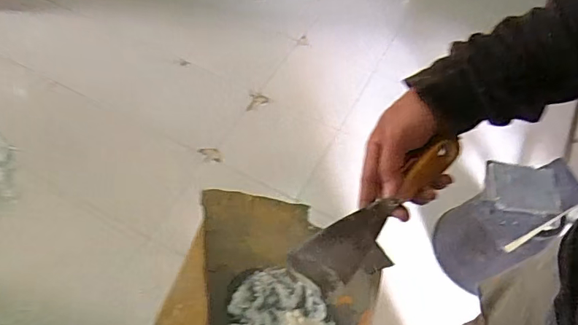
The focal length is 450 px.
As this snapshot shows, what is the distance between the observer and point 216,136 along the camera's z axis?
147.7 cm

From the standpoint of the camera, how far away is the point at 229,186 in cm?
140.3

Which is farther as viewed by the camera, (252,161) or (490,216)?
(252,161)

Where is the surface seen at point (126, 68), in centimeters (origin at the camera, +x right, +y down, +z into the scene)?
(-59.0, -34.3, 164.1)

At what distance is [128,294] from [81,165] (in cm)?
45.2

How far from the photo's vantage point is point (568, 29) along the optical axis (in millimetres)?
364

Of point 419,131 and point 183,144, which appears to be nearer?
point 419,131

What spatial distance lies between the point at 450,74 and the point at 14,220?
130.8cm

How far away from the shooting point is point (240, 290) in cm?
65.1

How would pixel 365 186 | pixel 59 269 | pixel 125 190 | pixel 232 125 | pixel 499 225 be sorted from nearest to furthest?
pixel 365 186, pixel 499 225, pixel 59 269, pixel 125 190, pixel 232 125

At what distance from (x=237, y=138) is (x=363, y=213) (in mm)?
1095

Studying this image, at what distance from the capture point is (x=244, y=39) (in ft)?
5.362

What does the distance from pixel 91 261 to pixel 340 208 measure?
2.445ft

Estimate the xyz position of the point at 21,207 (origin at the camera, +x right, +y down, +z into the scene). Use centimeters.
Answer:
(-77.5, 13.0, 130.9)

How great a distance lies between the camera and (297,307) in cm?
64.3

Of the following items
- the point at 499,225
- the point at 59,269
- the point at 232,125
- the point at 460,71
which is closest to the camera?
the point at 460,71

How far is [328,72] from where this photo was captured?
156.4 centimetres

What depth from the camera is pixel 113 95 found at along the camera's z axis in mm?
1660

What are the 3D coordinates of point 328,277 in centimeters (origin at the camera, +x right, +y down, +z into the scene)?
(3.8, 11.1, 43.7)

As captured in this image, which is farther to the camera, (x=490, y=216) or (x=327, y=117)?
(x=327, y=117)

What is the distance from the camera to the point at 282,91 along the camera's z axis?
1.550m

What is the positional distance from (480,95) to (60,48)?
5.347ft

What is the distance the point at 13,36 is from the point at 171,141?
760 millimetres
